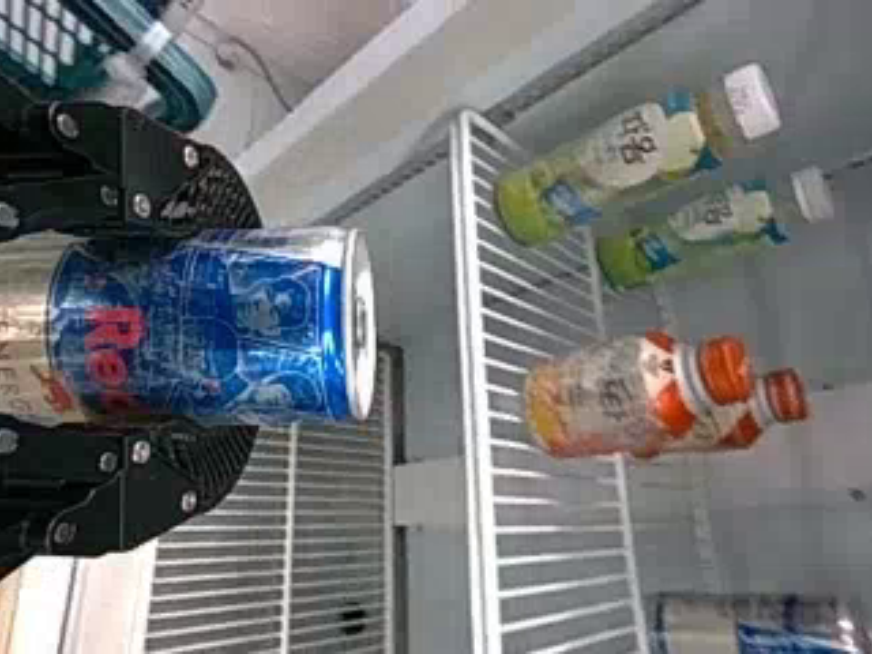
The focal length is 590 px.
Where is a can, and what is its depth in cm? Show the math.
Position in the image: (208, 328)
Edges: (167, 243), (167, 415)
Span in pixels = 415 - 243 = 172 px
Actual span ≈ 4.3 cm
Depth = focal length · actual span / span in pixels = 590 · 4.3 / 172 = 14.8 cm
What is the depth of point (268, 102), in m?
1.304
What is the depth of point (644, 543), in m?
0.585
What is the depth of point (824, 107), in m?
0.460
